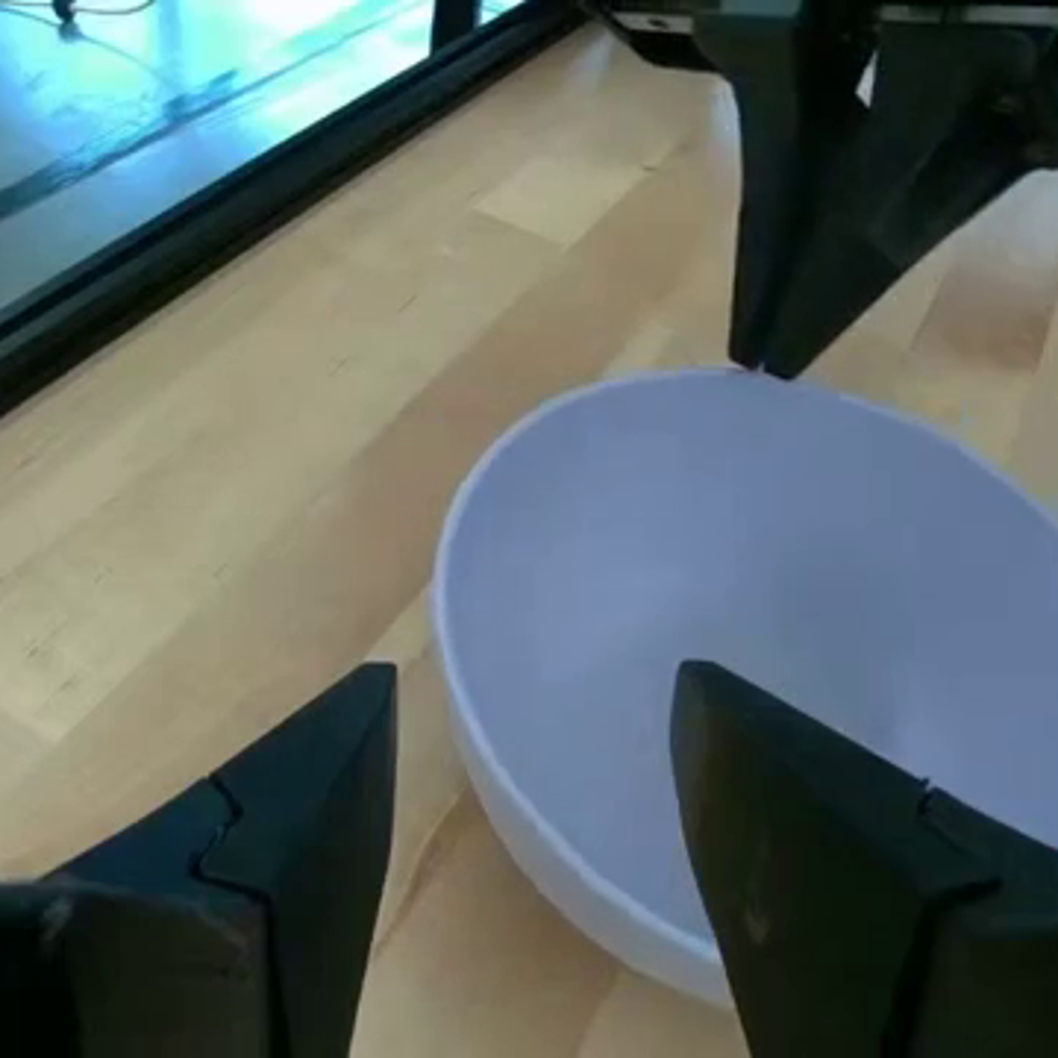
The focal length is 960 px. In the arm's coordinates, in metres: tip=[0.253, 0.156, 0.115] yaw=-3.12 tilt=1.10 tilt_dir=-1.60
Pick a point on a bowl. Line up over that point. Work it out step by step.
Bowl: pixel (715, 515)
Going straight down, the gripper lands at: (435, 1032)
Error right in the picture ≈ 0.076 m
Error up in the picture ≈ 0.130 m
Picture right, in the arm's axes = (cos(yaw), sin(yaw)) = (cos(-3.12), sin(-3.12)) = (-1.000, -0.022)
Picture up, in the arm's axes = (-sin(yaw), cos(yaw)) = (0.022, -1.000)
Move = error right × picture right + error up × picture up = 0.076 × (-1.000, -0.022) + 0.130 × (0.022, -1.000) = (-0.073, -0.132) m
Target = tip + move = (0.253, 0.156) + (-0.073, -0.132) = (0.180, 0.024) m
Distance to move = √((-0.073)² + (-0.132)²) = 0.151 m
Lined up before the move (within 0.02 m)? 0.151 ≥ 0.02, so no
